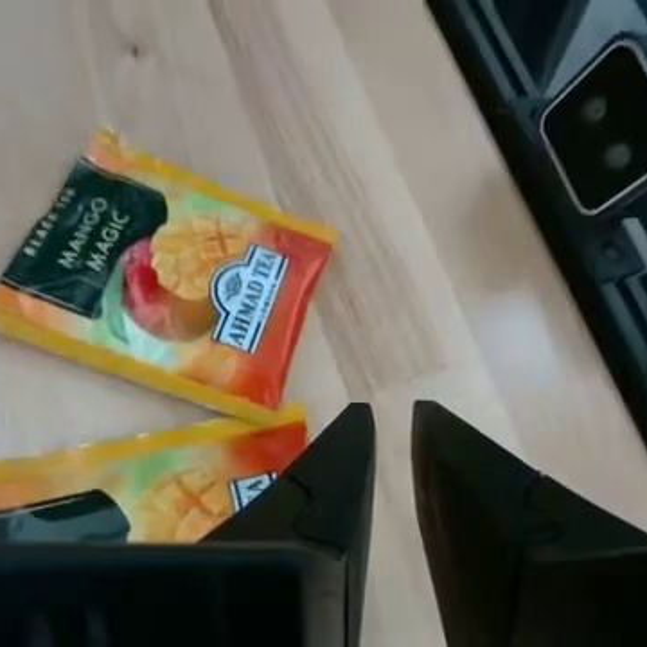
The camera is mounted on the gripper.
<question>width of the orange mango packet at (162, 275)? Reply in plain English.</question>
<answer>2.9 inches, roughly.</answer>
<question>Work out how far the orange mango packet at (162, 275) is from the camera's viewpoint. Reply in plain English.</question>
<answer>6.1 inches, roughly.</answer>
